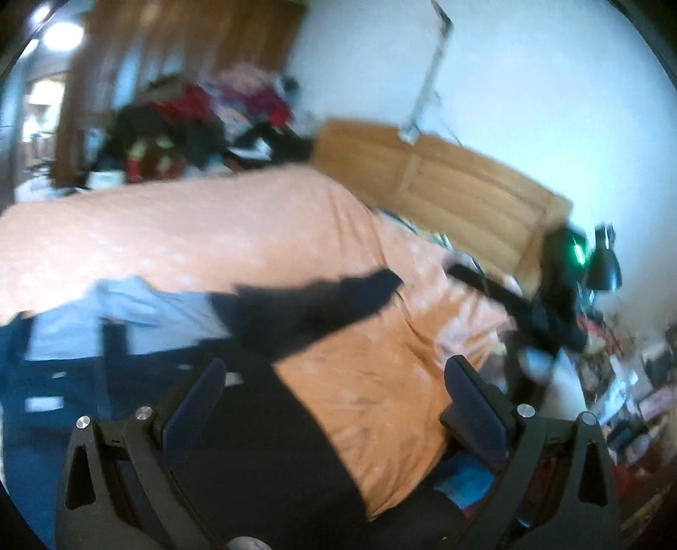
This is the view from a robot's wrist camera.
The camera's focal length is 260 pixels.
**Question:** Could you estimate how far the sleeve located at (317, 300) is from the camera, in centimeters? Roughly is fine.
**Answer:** 61 centimeters

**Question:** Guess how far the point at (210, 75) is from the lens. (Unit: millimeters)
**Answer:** 1237 millimeters

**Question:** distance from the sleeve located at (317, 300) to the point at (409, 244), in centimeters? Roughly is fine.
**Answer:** 38 centimeters

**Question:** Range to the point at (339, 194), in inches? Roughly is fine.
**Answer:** 42 inches

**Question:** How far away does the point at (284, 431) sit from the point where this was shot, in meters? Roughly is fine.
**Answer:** 0.32 meters

